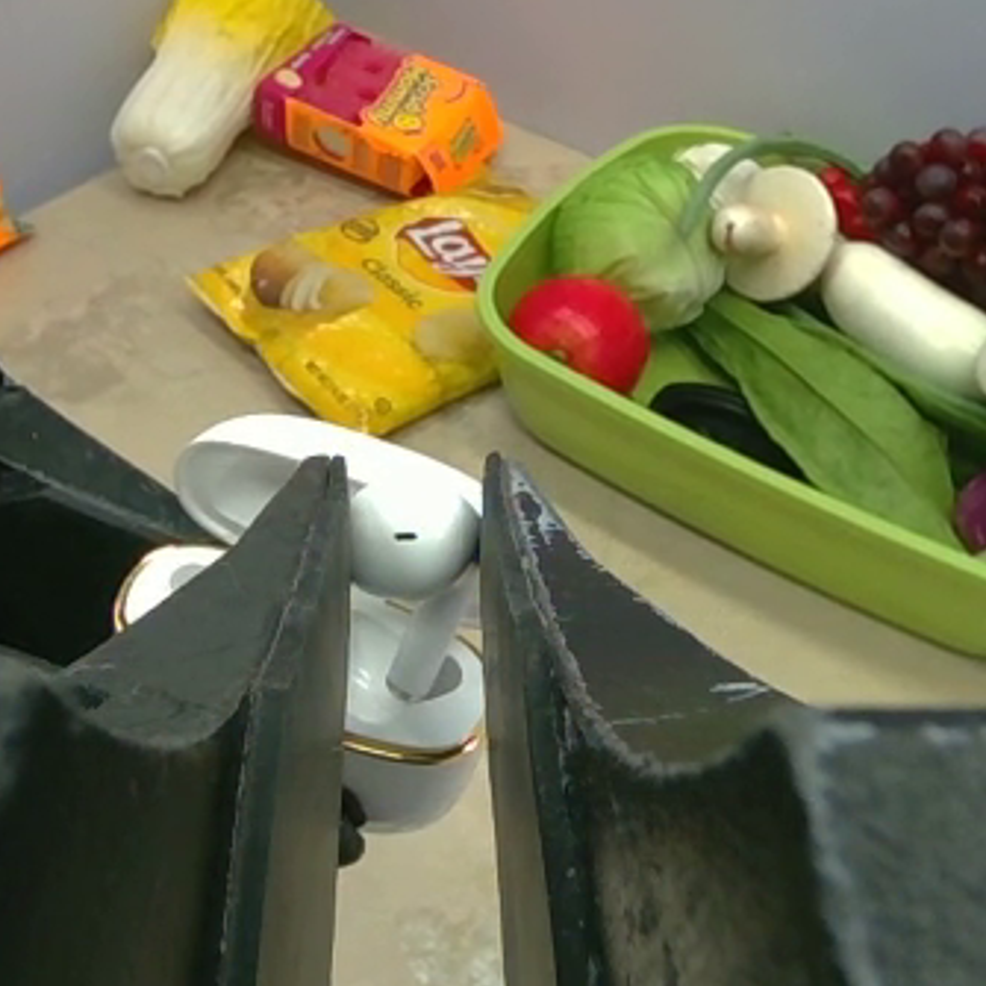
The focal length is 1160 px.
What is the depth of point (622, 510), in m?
0.603
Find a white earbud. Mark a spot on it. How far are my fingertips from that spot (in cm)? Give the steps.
Where the fingertips would meet: pixel (415, 484), depth ≈ 14.9 cm
White earbud: pixel (413, 531), depth ≈ 15.2 cm
Ahead = object depth - fingertip depth = 15.2 - 14.9 = 0.3 cm
Right of the fingertips ≈ 0.0 cm
Down from the fingertips ≈ 0.7 cm
Straight-line distance = √(ahead² + right² + down²) = √(0.3² + 0.0² + 0.7²) = 0.8 cm
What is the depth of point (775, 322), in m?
0.644
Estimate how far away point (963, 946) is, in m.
0.032
